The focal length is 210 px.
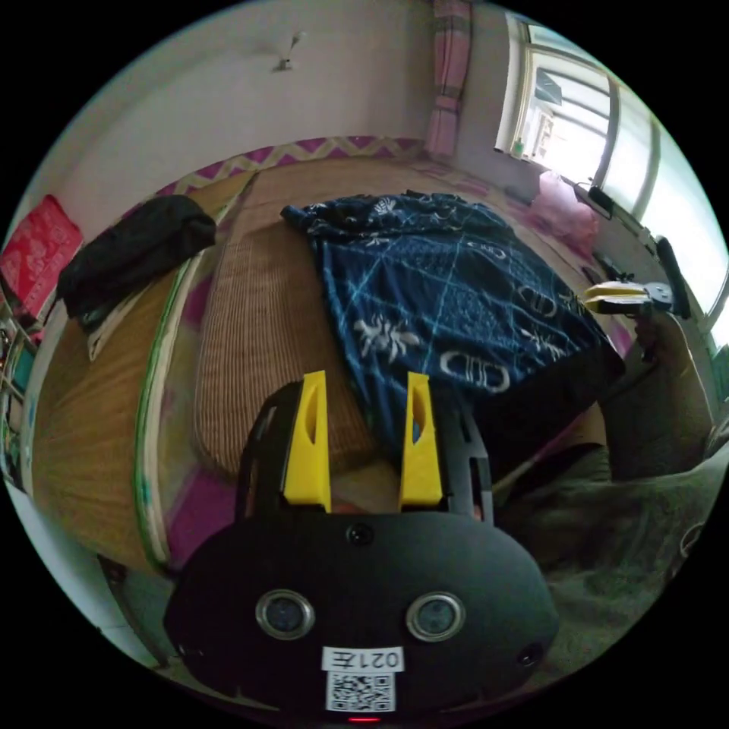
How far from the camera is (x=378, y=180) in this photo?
2.778ft

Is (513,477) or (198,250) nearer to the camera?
(513,477)

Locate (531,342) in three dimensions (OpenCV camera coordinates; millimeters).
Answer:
(292, -54, 317)

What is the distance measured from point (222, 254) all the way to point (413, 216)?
0.518 meters

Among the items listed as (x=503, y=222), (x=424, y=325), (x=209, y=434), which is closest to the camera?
(x=209, y=434)

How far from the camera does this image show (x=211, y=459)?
211 mm

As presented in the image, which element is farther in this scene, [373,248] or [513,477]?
[373,248]

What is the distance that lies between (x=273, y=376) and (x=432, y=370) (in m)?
0.220

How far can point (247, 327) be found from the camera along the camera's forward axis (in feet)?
1.051

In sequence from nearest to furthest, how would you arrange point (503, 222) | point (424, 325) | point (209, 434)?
1. point (209, 434)
2. point (424, 325)
3. point (503, 222)

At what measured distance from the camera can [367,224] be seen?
444 mm

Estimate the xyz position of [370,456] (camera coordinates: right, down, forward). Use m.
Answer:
(0.002, 0.098, 0.237)

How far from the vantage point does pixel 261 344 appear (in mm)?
306

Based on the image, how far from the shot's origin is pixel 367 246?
428mm

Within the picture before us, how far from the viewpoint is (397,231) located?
46.6 centimetres

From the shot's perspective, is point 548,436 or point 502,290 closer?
point 548,436

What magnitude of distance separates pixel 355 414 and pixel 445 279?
321mm

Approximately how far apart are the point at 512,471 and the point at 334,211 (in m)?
0.642

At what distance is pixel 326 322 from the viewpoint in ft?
1.095

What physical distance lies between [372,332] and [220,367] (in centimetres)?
23.9

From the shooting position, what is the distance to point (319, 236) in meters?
0.429

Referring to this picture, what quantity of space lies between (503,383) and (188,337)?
21.63 inches

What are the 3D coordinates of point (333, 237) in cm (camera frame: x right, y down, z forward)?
(-8.0, -31.1, 43.4)
